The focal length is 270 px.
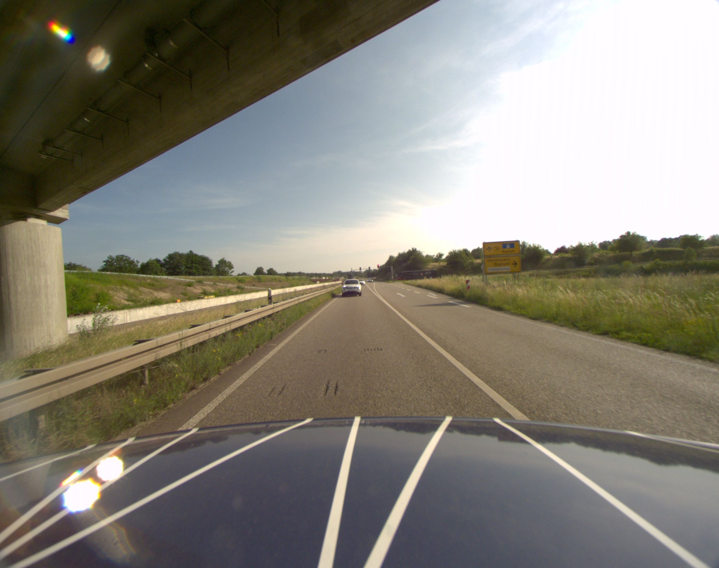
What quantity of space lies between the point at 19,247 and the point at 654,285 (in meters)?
24.9

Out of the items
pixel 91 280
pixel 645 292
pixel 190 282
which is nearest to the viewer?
pixel 645 292

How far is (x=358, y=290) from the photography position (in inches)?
942

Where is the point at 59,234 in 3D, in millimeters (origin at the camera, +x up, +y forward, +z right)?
(2036, 11089, -12399)

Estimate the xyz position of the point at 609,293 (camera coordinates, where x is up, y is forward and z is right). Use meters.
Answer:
(-0.35, 10.27, 9.44)

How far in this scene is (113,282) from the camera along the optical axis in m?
54.5

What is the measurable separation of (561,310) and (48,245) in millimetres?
19321

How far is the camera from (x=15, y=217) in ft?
32.9

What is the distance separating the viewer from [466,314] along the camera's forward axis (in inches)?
443

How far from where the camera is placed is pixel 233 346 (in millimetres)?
5500

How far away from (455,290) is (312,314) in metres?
12.7

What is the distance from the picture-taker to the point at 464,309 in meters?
13.2

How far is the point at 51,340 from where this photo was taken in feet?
34.4

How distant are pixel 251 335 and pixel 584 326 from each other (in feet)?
30.6

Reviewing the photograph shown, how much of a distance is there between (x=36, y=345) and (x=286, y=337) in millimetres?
10084

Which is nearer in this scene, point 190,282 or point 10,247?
point 10,247

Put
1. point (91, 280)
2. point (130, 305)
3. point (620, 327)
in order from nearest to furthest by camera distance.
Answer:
point (620, 327), point (130, 305), point (91, 280)

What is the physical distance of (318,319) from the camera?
11415mm

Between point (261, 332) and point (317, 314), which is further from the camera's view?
point (317, 314)

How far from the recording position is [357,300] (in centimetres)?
2015

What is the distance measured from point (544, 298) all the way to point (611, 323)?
443 cm

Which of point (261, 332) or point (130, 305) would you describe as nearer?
point (261, 332)

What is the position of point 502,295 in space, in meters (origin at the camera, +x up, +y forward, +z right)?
(-0.60, 14.00, 7.40)
